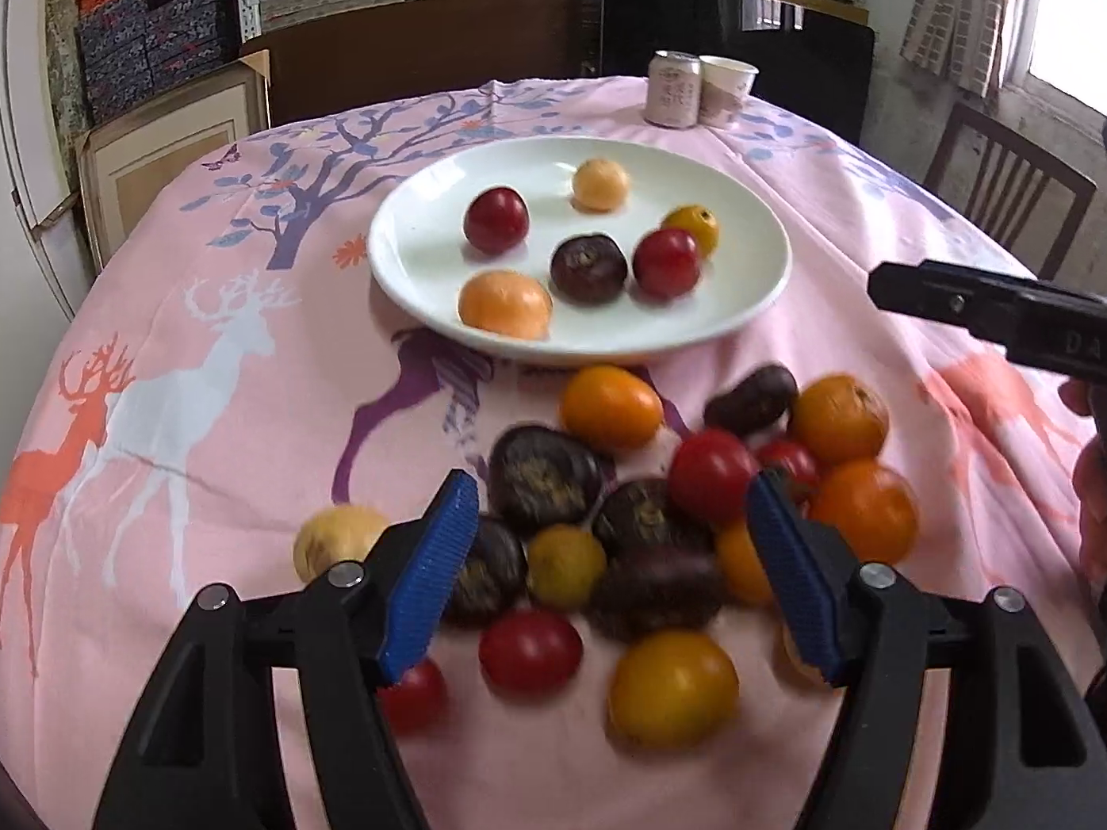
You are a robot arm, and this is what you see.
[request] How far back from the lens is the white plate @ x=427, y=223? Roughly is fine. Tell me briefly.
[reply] Seen from the camera, the white plate @ x=427, y=223 lies at a depth of 30cm.
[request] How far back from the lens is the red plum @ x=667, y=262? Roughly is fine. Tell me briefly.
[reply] Seen from the camera, the red plum @ x=667, y=262 lies at a depth of 25cm.
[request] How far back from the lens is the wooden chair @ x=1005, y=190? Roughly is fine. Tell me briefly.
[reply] Seen from the camera, the wooden chair @ x=1005, y=190 lies at a depth of 69cm.
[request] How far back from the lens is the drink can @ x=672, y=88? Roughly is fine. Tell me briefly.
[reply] Seen from the camera, the drink can @ x=672, y=88 lies at a depth of 50cm.
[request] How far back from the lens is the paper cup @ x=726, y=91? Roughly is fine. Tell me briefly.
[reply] Seen from the camera, the paper cup @ x=726, y=91 lies at a depth of 51cm.
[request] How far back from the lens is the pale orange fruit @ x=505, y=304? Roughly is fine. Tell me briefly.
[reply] Seen from the camera, the pale orange fruit @ x=505, y=304 lies at a depth of 21cm.
